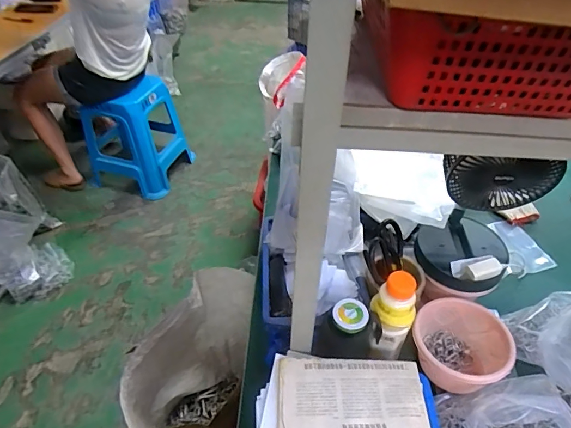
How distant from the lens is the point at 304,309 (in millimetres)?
524

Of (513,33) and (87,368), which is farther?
(87,368)

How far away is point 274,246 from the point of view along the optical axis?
2.522ft

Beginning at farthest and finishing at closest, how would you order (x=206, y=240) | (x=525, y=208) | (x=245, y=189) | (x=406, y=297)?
(x=245, y=189) → (x=206, y=240) → (x=525, y=208) → (x=406, y=297)

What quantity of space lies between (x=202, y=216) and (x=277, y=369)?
4.912 feet

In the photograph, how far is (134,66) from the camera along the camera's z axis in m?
1.766

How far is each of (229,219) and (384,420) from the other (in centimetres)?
154.5

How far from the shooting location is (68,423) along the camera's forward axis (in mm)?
1319

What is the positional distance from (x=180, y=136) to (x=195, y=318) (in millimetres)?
1283

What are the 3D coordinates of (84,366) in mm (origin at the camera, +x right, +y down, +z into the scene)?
(-688, 524, 1464)

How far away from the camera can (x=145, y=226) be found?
196.9cm

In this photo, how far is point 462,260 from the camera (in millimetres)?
693

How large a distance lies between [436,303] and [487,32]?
50.1 centimetres

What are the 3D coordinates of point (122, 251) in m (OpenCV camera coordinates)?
(-0.718, 0.166, 1.874)

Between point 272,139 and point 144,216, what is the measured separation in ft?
3.647

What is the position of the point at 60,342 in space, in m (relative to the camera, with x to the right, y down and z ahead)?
(-0.799, 0.460, 1.526)

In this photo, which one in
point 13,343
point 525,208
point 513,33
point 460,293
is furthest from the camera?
point 13,343

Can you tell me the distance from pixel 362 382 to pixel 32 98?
205.9cm

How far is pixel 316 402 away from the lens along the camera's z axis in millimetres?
526

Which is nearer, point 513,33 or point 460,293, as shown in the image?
point 513,33

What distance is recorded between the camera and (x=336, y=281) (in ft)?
2.346

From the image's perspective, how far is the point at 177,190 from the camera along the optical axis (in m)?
2.150

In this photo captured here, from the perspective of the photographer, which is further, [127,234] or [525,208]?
[127,234]
